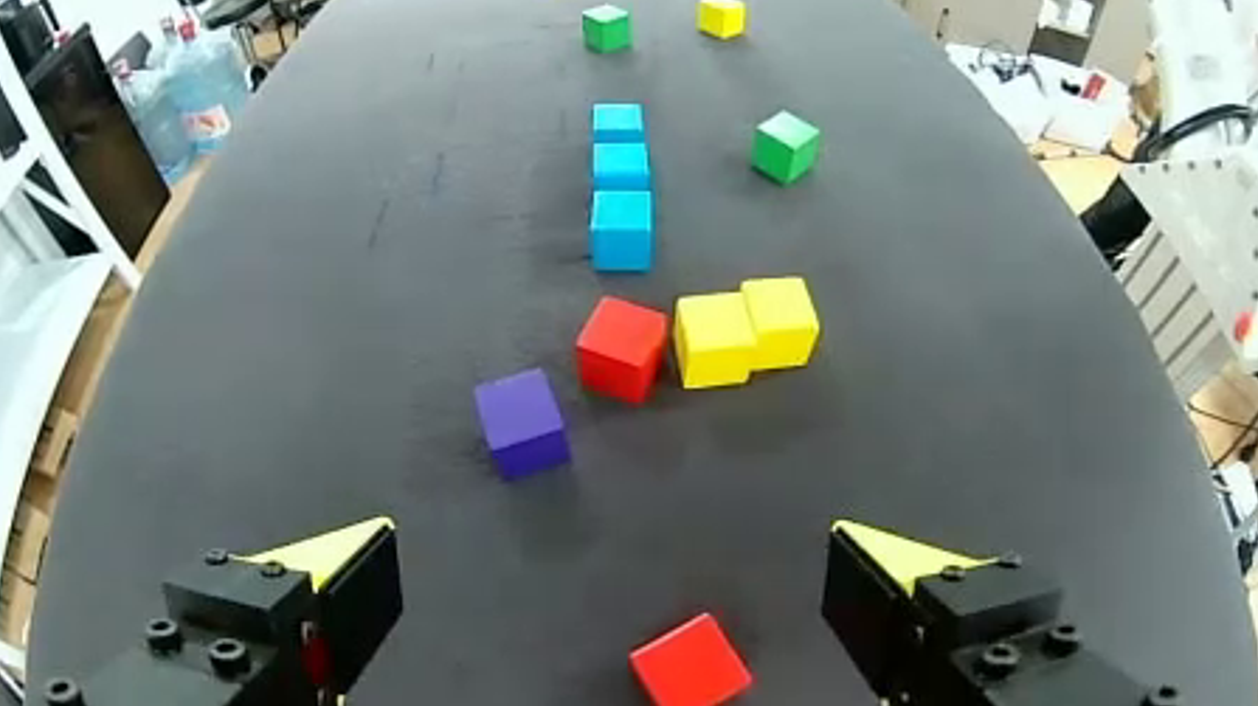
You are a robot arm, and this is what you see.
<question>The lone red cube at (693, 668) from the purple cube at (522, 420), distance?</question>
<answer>11 centimeters.</answer>
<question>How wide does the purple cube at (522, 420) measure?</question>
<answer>3 centimeters.</answer>
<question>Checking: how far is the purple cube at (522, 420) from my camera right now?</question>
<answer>23 centimeters.</answer>
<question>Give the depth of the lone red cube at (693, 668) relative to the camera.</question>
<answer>17 centimeters.</answer>
